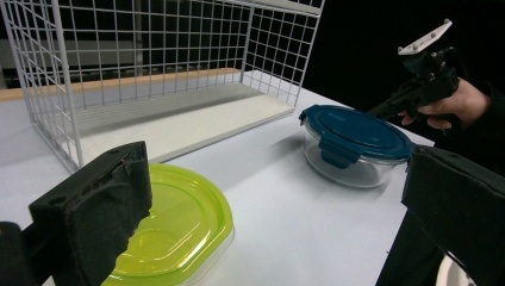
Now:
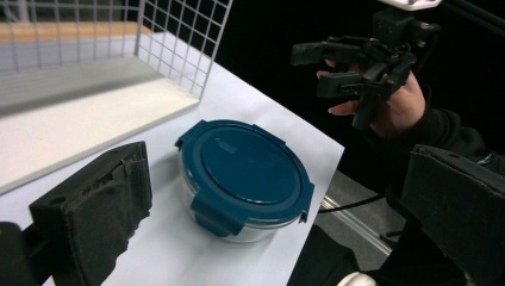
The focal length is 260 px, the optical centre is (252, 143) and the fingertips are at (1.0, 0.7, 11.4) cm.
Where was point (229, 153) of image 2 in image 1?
[340, 120]
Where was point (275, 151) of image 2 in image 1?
[376, 122]
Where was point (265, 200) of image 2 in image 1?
[374, 144]
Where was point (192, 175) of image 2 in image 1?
[317, 127]
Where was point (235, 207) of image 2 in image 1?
[352, 144]
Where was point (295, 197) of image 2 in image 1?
[401, 147]
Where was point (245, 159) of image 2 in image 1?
[353, 124]
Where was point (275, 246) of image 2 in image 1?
[389, 193]
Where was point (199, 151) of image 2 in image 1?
[318, 118]
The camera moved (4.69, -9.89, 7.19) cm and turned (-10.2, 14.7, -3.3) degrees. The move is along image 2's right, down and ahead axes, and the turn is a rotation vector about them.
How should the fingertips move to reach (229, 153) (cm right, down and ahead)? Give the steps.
Match in image 1: (340, 120)
Lens distortion: small
Corrected for the turn = (340, 120) rotated by (10.2, -14.7, 3.3) degrees = (274, 78)
Disparity in y = 78 - 153 = -75 px
Pixels from centre = 78 - 143 = -65 px
Depth = (focal length * move down - pixels from centre * move ahead) / disparity = (260 * (-9.89) - (-65) * 7.19) / (-75) = (-2571.4 - (-467.35)) / (-75) = -2104.05 / (-75) = 28.1 cm
Right of the camera = (x - centre x) * depth / focal length = (229 - 252) * 28.1 / 260 = -2.5 cm
Down from the camera = (y - centre y) * depth / focal length = (153 - 143) * 28.1 / 260 = 1.1 cm
Offset = (right, down, depth) - fingertips = (-2.5, 1.1, 28.1) - (1.0, 0.7, 11.4) = (-3.5, 0.4, 16.7) cm
Would closing now pinch that exact spot? no
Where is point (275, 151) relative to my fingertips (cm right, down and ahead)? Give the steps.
Match in image 1: (376, 122)
Lens distortion: small
Corrected for the turn = (376, 122) rotated by (10.2, -14.7, 3.3) degrees = (306, 83)
Disparity in y = 83 - 151 = -68 px
Pixels from centre = 83 - 143 = -60 px
Depth = (focal length * move down - pixels from centre * move ahead) / disparity = (260 * (-9.89) - (-60) * 7.19) / (-68) = (-2571.4 - (-431.4)) / (-68) = -2140 / (-68) = 31.5 cm
Right of the camera = (x - centre x) * depth / focal length = (275 - 252) * 31.5 / 260 = 2.8 cm
Down from the camera = (y - centre y) * depth / focal length = (151 - 143) * 31.5 / 260 = 1.0 cm
Offset = (right, down, depth) - fingertips = (2.8, 1.0, 31.5) - (1.0, 0.7, 11.4) = (1.8, 0.3, 20.1) cm
Would closing now pinch that exact spot? no
